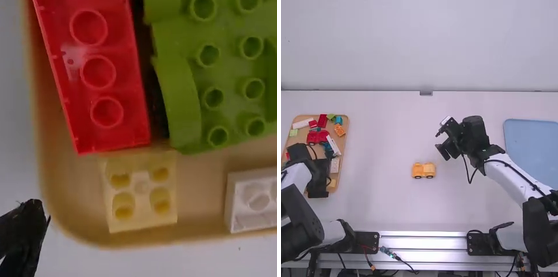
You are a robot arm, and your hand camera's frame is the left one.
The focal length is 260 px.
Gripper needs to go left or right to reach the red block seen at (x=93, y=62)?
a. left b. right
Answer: a
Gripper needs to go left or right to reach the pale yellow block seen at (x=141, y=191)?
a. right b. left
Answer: b
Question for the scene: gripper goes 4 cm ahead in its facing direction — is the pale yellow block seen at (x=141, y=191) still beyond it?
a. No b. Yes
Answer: a
